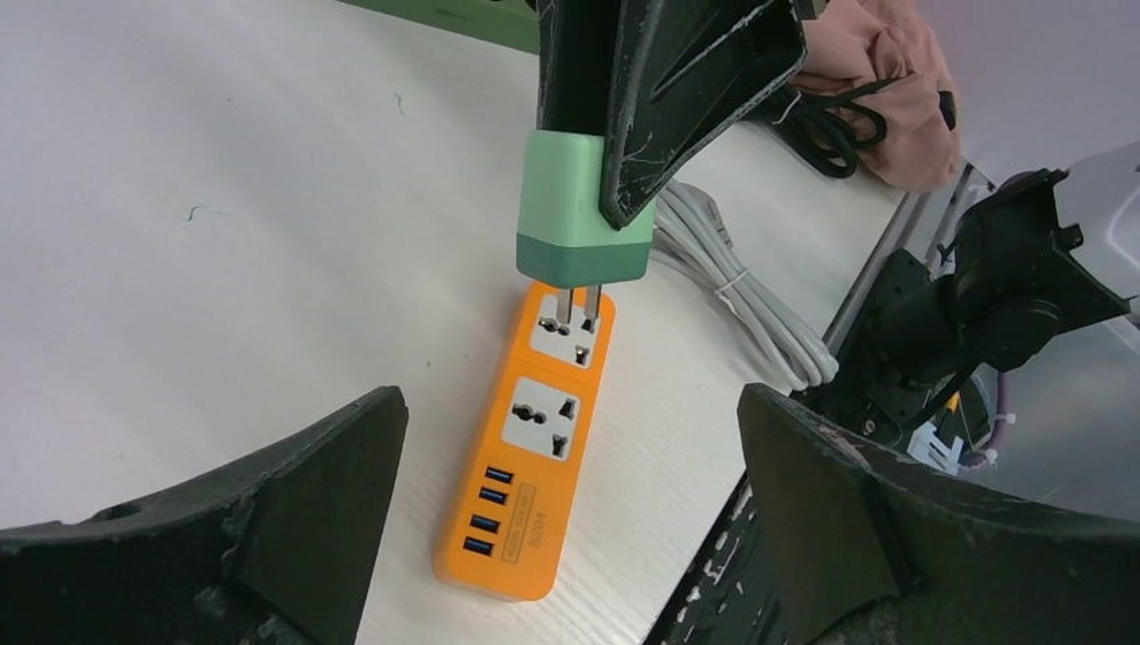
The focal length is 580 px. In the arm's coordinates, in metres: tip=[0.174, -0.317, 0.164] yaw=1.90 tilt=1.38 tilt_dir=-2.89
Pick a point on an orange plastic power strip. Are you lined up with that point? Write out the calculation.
Orange plastic power strip: at (504, 531)
Where the gripper would land, going straight down: (471, 492)
Gap right in the picture ≈ 0.016 m
Gap up in the picture ≈ -0.016 m
Picture right, in the arm's axes = (cos(yaw), sin(yaw)) = (cos(1.90), sin(1.90)) = (-0.323, 0.946)
Picture up, in the arm's axes = (-sin(yaw), cos(yaw)) = (-0.946, -0.323)
Move = gap right * picture right + gap up * picture up = 0.016 * (-0.323, 0.946) + (-0.016) * (-0.946, -0.323) = (0.010, 0.020) m
Goal = tip + move = (0.174, -0.317) + (0.010, 0.020) = (0.184, -0.297) m
Length of the move = sqrt(0.010^2 + 0.020^2) = 0.022 m
Lined up (within 0.02 m)? 0.022 >= 0.02, so no
